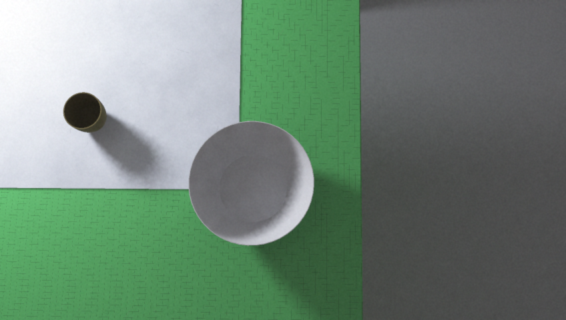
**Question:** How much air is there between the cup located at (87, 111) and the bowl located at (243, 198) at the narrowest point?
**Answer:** about 15cm

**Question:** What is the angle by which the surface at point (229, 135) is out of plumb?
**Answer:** about 23°

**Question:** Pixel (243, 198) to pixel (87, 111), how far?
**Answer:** about 27cm

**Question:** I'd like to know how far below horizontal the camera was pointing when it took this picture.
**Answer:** about 80°

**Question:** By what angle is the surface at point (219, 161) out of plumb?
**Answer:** about 41°

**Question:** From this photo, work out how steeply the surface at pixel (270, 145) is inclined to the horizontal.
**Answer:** about 52°

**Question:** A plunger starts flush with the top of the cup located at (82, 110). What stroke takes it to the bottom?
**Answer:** about 5cm

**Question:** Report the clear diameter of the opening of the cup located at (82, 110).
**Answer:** about 5cm

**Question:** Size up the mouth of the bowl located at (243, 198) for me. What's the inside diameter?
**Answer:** about 17cm

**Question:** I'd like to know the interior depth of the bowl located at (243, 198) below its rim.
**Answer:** about 7cm

